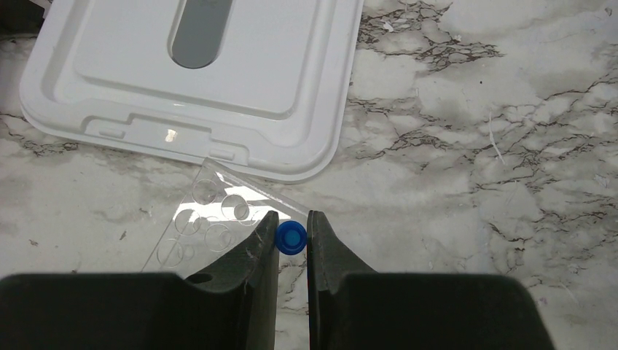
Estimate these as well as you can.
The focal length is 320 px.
**What distance is pixel (293, 305) from the camera at? No need to be exact. Reply in plain English.**
I'd say 8 inches.

**What distance is pixel (544, 241) from the camera at? No need to be exact. Reply in plain English.**
I'd say 8 inches.

**What distance is pixel (307, 204) from the camera at? No need to be exact. Reply in plain English.**
I'd say 8 inches.

**What distance is pixel (576, 197) from the camera at? No need to be exact. Reply in plain English.**
I'd say 9 inches.

